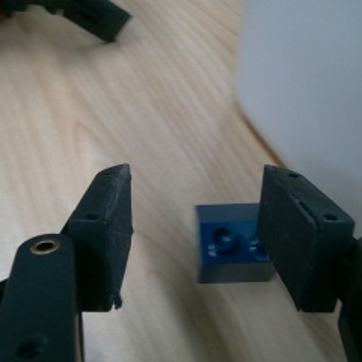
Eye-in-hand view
Query: From this vantage point, how far off is the small blue block located at (x=228, y=251)?
1. 34 cm
2. 16 cm
3. 24 cm
4. 11 cm
Result: 4.
Query: What's the depth to pixel (x=321, y=124)?
1. 12 cm
2. 6 cm
3. 24 cm
Result: 1.
Query: Depth of pixel (x=355, y=282) from the viewer?
1. 13 cm
2. 4 cm
3. 7 cm
4. 25 cm
Result: 3.
Query: Given pixel (x=171, y=296) and pixel (x=46, y=156), return the one closer to the camera.
1. pixel (x=171, y=296)
2. pixel (x=46, y=156)
Result: 1.
Query: How far is pixel (x=193, y=290) from me, looking through this camera?
1. 24 cm
2. 14 cm
3. 72 cm
4. 42 cm
Result: 2.
Query: Report the depth value at pixel (x=288, y=127).
1. 14 cm
2. 27 cm
Result: 1.
Query: Looking at this photo, what's the depth of pixel (x=200, y=269)?
1. 13 cm
2. 9 cm
3. 6 cm
Result: 1.
Query: Length of the straight line joining pixel (x=321, y=124) and pixel (x=200, y=269)?
1. 7 cm
2. 11 cm
Result: 1.
